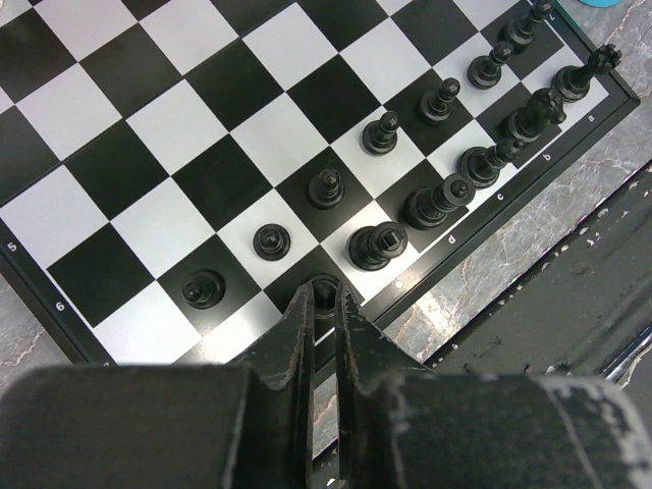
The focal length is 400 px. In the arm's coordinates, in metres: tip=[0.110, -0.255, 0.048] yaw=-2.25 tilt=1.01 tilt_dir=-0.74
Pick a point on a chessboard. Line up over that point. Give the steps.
Chessboard: at (170, 127)
Spot straight below the gripper: (323, 298)
Error right in the picture ≈ -0.066 m
Error up in the picture ≈ 0.074 m
Picture right, in the arm's axes = (cos(yaw), sin(yaw)) = (cos(-2.25), sin(-2.25)) = (-0.628, -0.778)
Picture up, in the arm's axes = (-sin(yaw), cos(yaw)) = (0.778, -0.628)
Move = error right × picture right + error up × picture up = -0.066 × (-0.628, -0.778) + 0.074 × (0.778, -0.628) = (0.099, 0.005) m
New position = tip + move = (0.110, -0.255) + (0.099, 0.005) = (0.209, -0.250) m
Distance to move = √(0.099² + 0.005²) = 0.099 m
Lined up to begin with (within 0.02 m)? 0.099 ≥ 0.02, so no
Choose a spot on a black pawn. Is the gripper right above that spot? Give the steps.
Black pawn: at (483, 73)
Spot straight below the gripper: (323, 298)
Error right in the picture ≈ 0.075 m
Error up in the picture ≈ 0.102 m
Picture right, in the arm's axes = (cos(yaw), sin(yaw)) = (cos(-2.25), sin(-2.25)) = (-0.628, -0.778)
Picture up, in the arm's axes = (-sin(yaw), cos(yaw)) = (0.778, -0.628)
Move = error right × picture right + error up × picture up = 0.075 × (-0.628, -0.778) + 0.102 × (0.778, -0.628) = (0.032, -0.122) m
New position = tip + move = (0.110, -0.255) + (0.032, -0.122) = (0.142, -0.377) m
Distance to move = √(0.032² + (-0.122)²) = 0.126 m
Lined up (within 0.02 m)? 0.126 ≥ 0.02, so no
